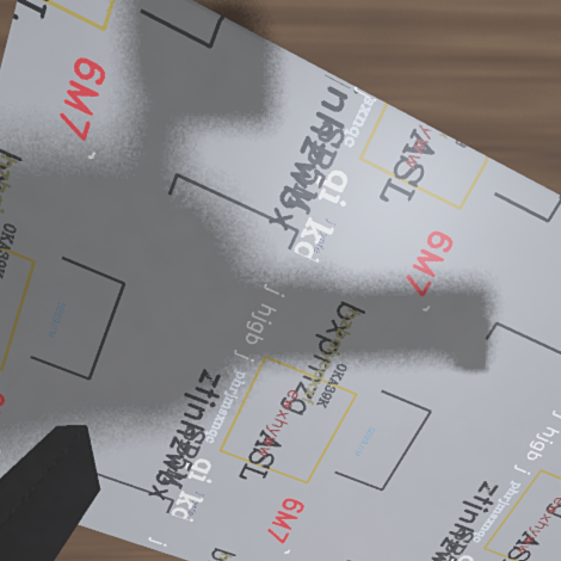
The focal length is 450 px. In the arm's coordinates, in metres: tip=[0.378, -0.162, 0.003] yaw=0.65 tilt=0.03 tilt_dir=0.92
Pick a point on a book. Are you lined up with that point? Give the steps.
Book: pixel (294, 310)
Where the gripper would land: (325, 361)
Error right in the image ≈ -0.008 m
Error up in the image ≈ 0.017 m
Image right, in the arm's axes = (cos(yaw), sin(yaw)) = (cos(0.65), sin(0.65)) = (0.796, 0.605)
Image up, in the arm's axes = (-sin(yaw), cos(yaw)) = (-0.605, 0.796)
Move = error right * image right + error up * image up = -0.008 * (0.796, 0.605) + 0.017 * (-0.605, 0.796) = (-0.017, 0.009) m
New position = tip + move = (0.378, -0.162) + (-0.017, 0.009) = (0.361, -0.153) m
Distance to move = sqrt((-0.017)^2 + 0.009^2) = 0.019 m
Lined up (within 0.02 m)? 0.019 < 0.02, so yes
